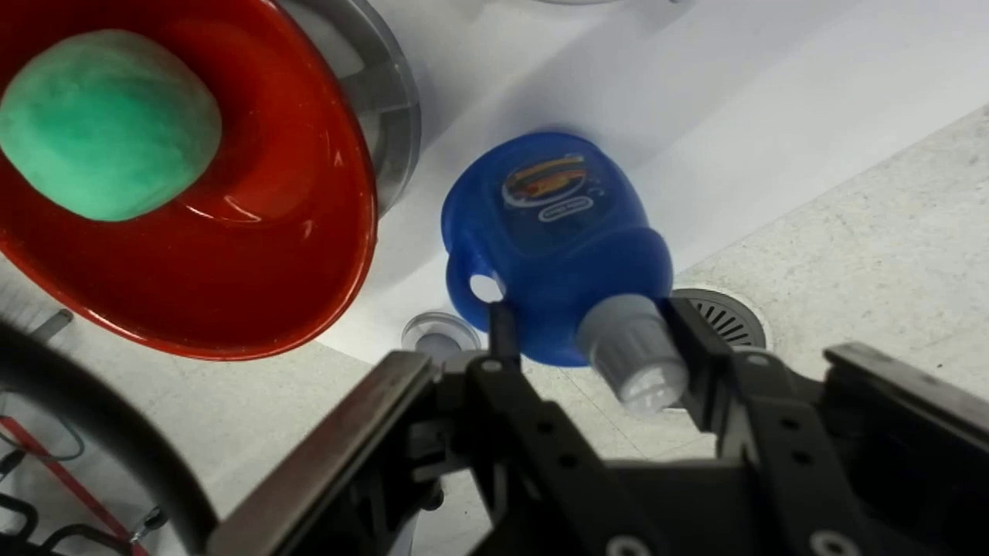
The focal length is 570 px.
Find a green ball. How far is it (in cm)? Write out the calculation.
Position in the image: (109, 130)
Edges: (40, 192), (176, 56)
Size in the image = sqrt((176 - 40)^2 + (192 - 56)^2) = 192 px
Actual size ≈ 6.7 cm
Distance from the camera = focal length * actual size / size in the image = 570 * 6.7 / 192 = 19.9 cm
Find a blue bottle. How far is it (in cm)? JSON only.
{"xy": [557, 232], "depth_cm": 17.6}
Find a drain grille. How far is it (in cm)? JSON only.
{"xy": [742, 310], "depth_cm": 76.6}
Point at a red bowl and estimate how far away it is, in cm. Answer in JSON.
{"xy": [310, 279], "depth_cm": 23.4}
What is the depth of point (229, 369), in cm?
97.0
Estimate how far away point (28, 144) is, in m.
0.19
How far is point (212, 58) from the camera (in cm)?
22.4
